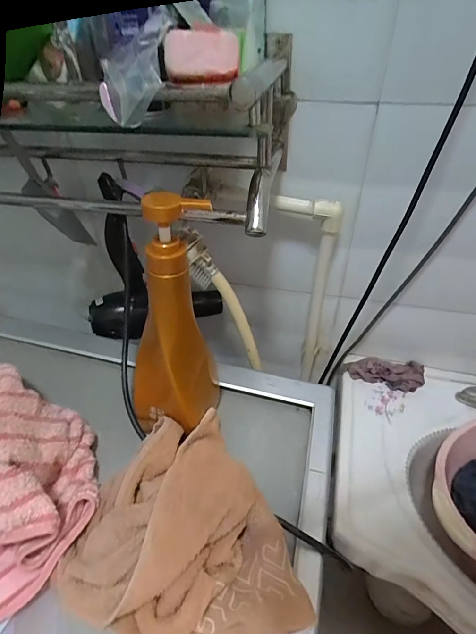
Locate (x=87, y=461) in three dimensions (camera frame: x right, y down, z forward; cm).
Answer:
(-16.4, 15.7, 40.8)

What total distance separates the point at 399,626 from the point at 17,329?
1.264 metres

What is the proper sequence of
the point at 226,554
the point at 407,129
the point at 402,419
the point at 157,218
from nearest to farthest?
the point at 157,218
the point at 226,554
the point at 407,129
the point at 402,419

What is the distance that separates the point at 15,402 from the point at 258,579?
0.281 meters

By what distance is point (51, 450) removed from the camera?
0.372m

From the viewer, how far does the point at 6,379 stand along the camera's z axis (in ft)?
1.255

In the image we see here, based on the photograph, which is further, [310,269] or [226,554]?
[310,269]

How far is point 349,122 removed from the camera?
0.537 m

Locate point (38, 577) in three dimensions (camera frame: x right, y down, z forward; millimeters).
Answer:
(-176, 231, 332)

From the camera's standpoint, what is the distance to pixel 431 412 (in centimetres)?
67.3

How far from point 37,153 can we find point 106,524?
0.519 metres

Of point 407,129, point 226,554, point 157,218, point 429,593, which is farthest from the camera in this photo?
point 407,129

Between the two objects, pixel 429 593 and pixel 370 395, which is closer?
pixel 429 593

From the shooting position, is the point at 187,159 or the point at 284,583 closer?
the point at 284,583

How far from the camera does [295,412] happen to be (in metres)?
0.500

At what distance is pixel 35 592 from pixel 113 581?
8.4cm

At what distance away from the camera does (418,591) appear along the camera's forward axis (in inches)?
19.08

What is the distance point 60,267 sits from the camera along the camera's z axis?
821 mm

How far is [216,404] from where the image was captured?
49.5cm

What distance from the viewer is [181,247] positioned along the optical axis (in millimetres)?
316

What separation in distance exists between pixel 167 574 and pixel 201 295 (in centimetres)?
48.1

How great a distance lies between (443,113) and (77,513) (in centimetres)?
65.1

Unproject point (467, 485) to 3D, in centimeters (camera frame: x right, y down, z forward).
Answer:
(36.0, 26.5, 58.8)
